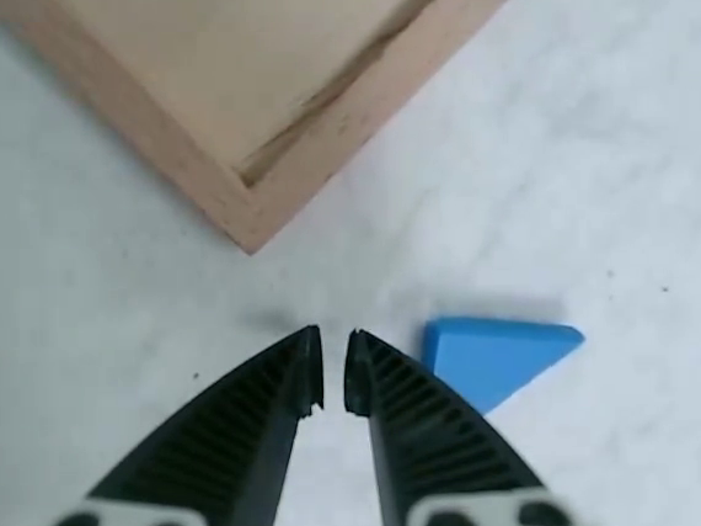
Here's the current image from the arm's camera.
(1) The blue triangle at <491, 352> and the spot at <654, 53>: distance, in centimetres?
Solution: 7.0
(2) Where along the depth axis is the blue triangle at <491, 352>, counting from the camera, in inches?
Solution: 4.7
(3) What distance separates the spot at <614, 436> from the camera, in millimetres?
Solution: 135
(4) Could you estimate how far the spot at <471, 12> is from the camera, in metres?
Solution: 0.110
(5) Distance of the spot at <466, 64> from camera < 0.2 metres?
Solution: Yes.
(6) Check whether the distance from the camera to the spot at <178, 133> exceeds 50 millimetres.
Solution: Yes.
